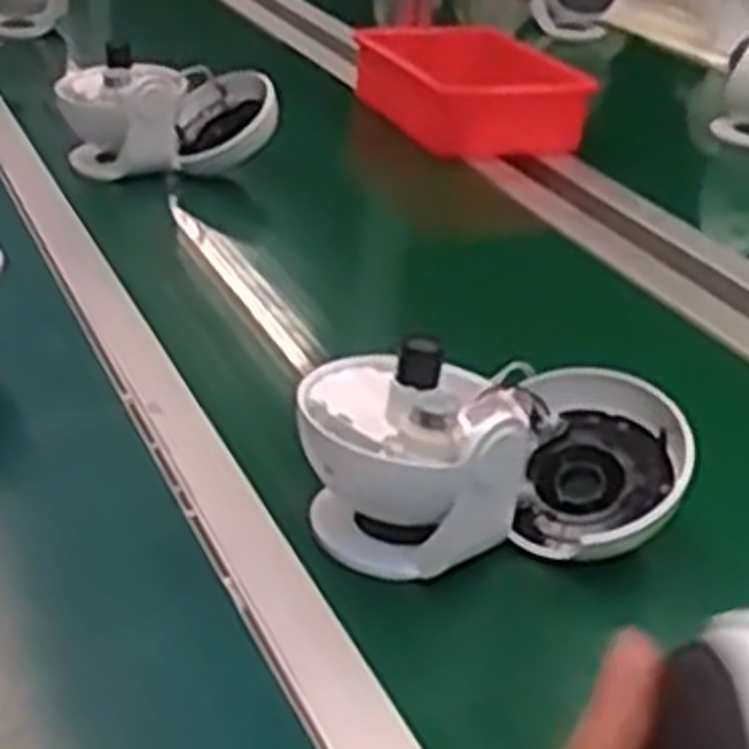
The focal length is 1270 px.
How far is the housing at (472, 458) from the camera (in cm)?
69.7
